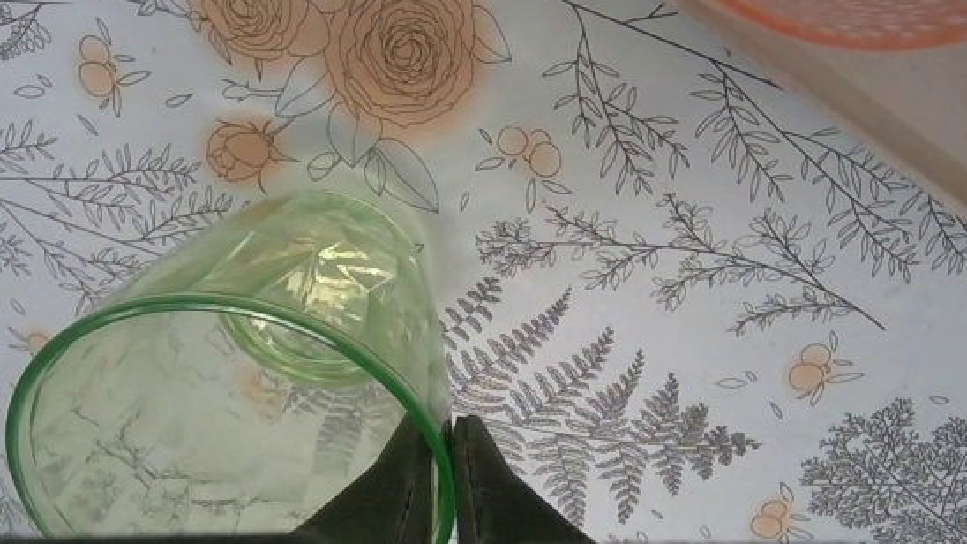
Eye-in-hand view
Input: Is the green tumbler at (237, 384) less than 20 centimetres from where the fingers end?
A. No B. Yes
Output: B
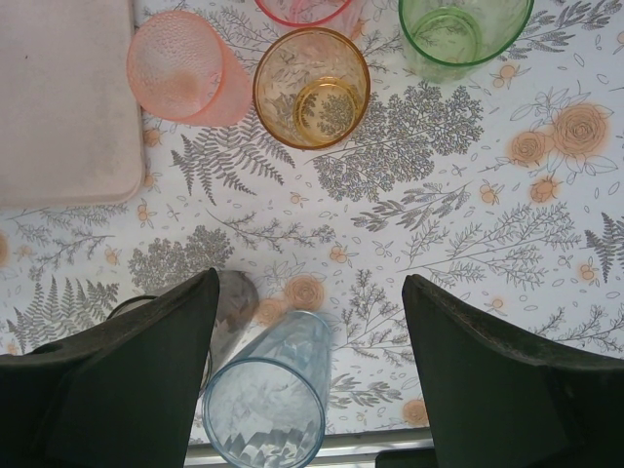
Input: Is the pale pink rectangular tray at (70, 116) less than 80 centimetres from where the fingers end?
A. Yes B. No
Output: A
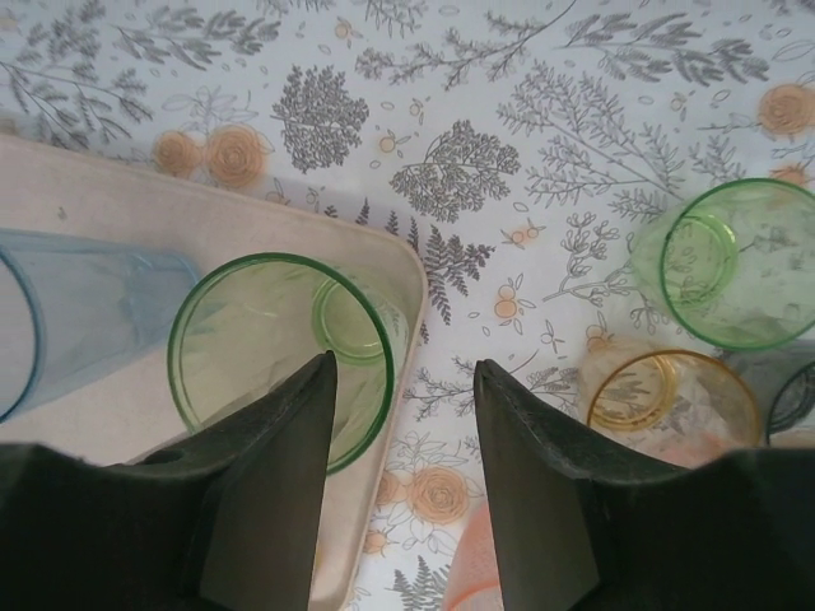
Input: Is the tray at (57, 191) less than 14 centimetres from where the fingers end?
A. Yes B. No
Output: B
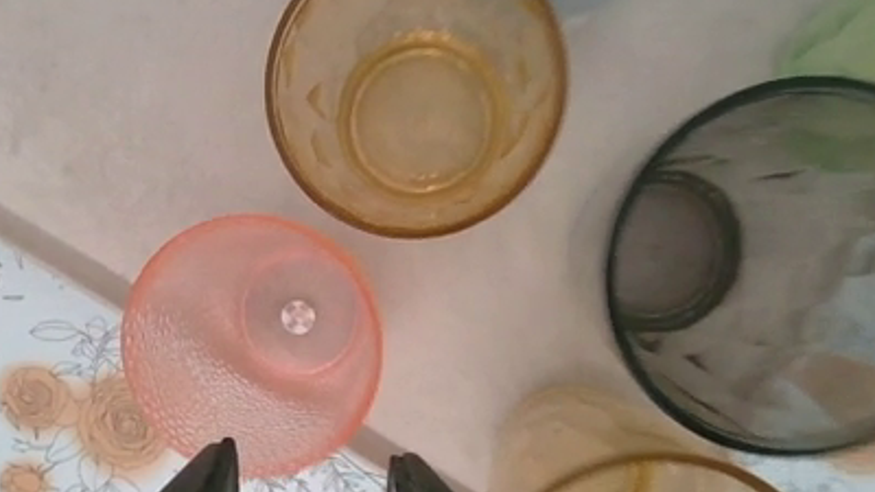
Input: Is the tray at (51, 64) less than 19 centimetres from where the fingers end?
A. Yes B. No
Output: B
